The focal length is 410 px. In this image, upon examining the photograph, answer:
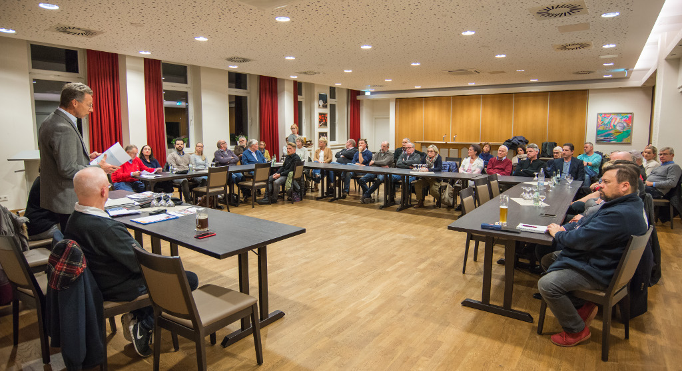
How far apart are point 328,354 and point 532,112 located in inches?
457

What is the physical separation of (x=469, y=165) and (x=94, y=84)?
7059 millimetres

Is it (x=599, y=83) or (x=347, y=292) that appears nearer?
(x=347, y=292)

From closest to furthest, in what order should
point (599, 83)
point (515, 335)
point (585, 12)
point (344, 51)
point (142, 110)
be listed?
point (515, 335)
point (585, 12)
point (344, 51)
point (142, 110)
point (599, 83)

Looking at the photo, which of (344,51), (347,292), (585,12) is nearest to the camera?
(347,292)

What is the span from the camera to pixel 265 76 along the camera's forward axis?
11.0m

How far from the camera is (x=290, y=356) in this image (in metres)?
2.61

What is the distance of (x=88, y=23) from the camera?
207 inches

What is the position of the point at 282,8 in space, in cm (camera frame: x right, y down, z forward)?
(-65, -195, 452)

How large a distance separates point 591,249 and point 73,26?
632 cm

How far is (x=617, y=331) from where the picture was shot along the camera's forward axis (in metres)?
2.96

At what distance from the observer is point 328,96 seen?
1354 centimetres

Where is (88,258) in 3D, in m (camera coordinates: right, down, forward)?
(-1.37, 0.40, 2.21)

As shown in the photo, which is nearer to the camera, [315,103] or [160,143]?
[160,143]

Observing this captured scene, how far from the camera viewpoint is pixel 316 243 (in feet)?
16.8

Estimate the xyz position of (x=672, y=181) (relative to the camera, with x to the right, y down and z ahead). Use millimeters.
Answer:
(4700, -61, 5816)

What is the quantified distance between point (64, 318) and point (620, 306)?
3456 millimetres

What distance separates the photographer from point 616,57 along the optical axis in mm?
7484

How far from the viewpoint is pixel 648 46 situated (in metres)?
9.10

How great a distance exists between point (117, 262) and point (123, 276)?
0.09 metres

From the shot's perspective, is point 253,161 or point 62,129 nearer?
point 62,129

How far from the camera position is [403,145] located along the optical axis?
824cm

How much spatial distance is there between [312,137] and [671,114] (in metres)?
8.93
